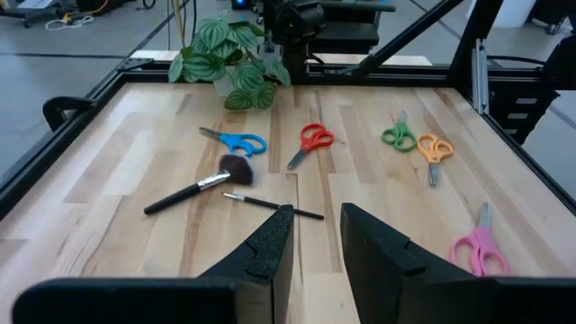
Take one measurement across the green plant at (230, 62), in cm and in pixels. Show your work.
True size ≈ 16.5 cm
Opposite edges: (191, 42), (274, 84)
Size in pixels = √((274 − 191)² + (84 − 42)²) = 93 px
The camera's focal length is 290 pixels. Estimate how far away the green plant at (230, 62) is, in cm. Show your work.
Distance = focal length × true size ÷ size in pixels = 290 × 16.5 ÷ 93 = 51.5 cm
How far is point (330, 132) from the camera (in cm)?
50.4
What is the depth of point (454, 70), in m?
0.62
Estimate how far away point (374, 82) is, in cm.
63.2
